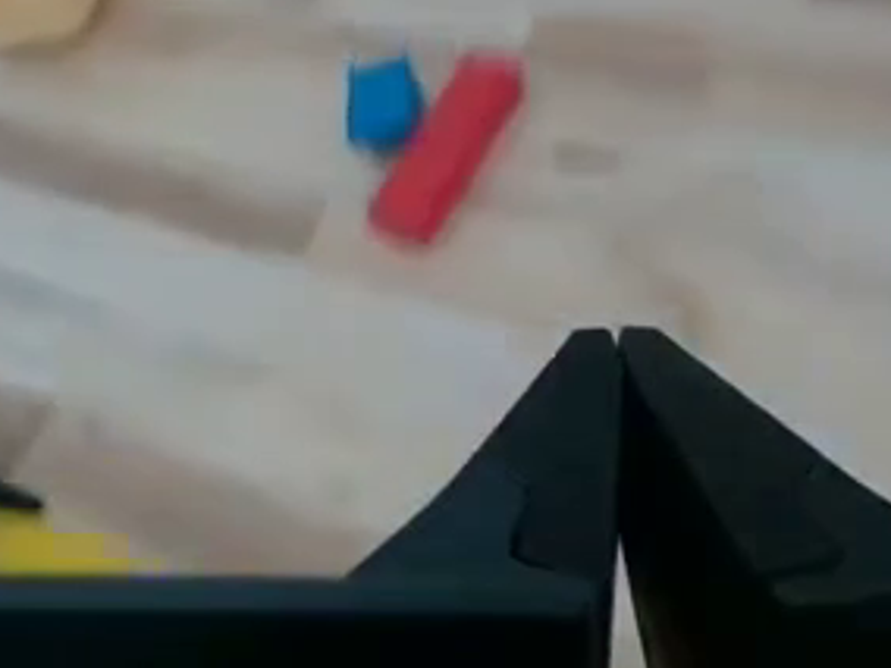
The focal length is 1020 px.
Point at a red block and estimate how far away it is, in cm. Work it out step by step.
Pixel: (465, 117)
Endpoints: (393, 238), (502, 57)
Size in pixels = sqrt((502 - 393)^2 + (238 - 57)^2) = 211 px
Real size ≈ 9.7 cm
Depth = focal length * real size / size in pixels = 1020 * 9.7 / 211 = 46.9 cm
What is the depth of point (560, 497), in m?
0.07
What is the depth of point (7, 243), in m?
0.51
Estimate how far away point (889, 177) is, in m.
0.39
